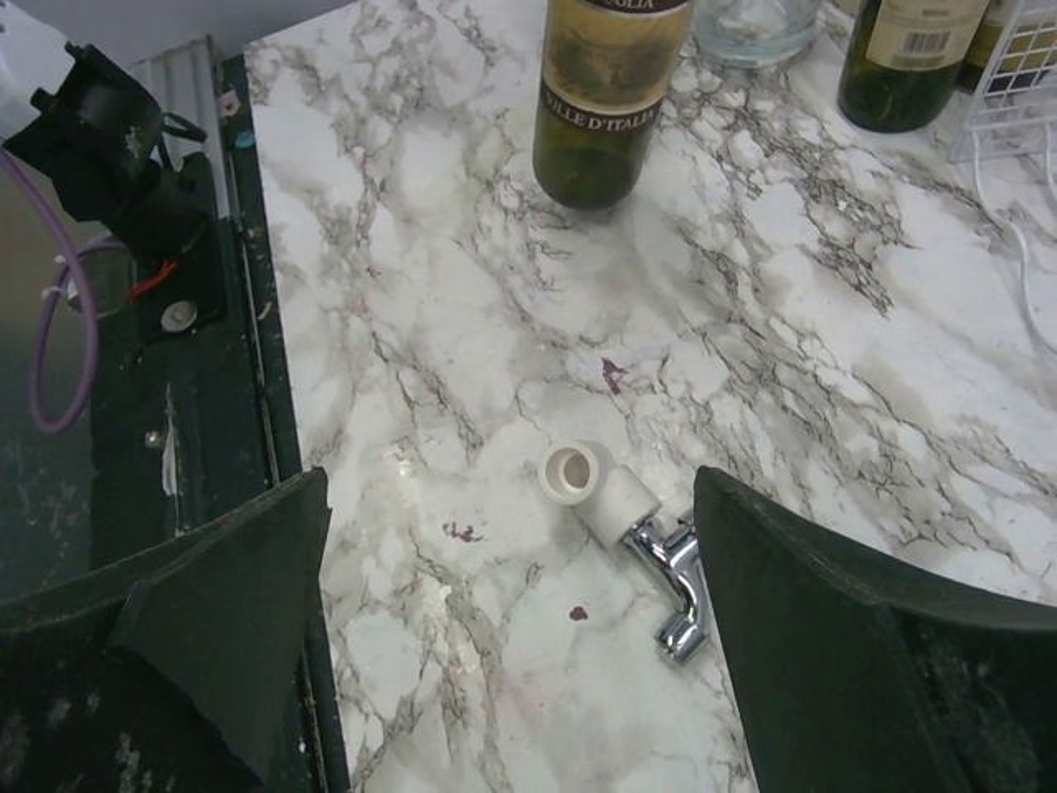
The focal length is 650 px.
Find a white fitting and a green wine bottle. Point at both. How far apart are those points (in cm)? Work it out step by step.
White fitting: pixel (582, 478), depth ≈ 33.6 cm
Green wine bottle: pixel (611, 50), depth ≈ 32.2 cm
Gap across the image ≈ 21.6 cm
Depth gap = 33.6 - 32.2 = 1.4 cm
Total distance = √(gap across the image² + depth gap²) = √(21.6² + 1.4²) = 21.6 cm
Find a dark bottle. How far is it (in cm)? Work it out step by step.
Location: (909, 48)
Opposite edges: (852, 40), (957, 75)
Apparent span = √((957 - 852)² + (75 - 40)²) = 111 px
True span ≈ 7.0 cm
Distance = focal length × true span / apparent span = 650 × 7.0 / 111 = 41.0 cm
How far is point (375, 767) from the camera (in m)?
0.33
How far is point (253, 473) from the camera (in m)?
0.42
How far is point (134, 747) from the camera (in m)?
0.08
